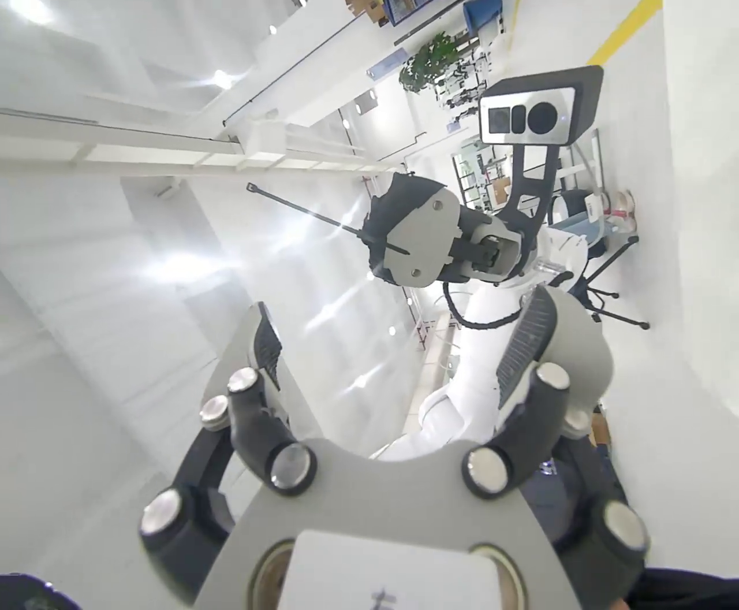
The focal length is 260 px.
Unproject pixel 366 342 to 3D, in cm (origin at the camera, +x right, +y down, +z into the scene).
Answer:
(-60.1, 138.8, 622.3)

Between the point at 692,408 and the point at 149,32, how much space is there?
719.5cm

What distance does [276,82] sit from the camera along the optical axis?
463.0 cm

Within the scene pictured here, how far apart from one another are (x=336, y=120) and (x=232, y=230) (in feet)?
13.184

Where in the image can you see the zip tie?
[301, 208]

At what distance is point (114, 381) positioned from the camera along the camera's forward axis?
322.3cm

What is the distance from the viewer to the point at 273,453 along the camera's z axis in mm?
64

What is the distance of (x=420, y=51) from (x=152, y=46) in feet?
13.532

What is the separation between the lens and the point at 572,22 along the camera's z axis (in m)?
2.021

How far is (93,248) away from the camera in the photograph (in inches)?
127.15

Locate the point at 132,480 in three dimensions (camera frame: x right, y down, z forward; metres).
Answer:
(-3.276, 2.462, 3.238)

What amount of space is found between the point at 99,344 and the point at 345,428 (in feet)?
13.502

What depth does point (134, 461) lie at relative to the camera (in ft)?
10.756

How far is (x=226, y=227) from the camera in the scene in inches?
170.56

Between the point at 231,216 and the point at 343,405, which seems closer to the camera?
the point at 231,216

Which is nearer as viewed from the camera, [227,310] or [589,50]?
[589,50]

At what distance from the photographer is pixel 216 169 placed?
14.618 ft
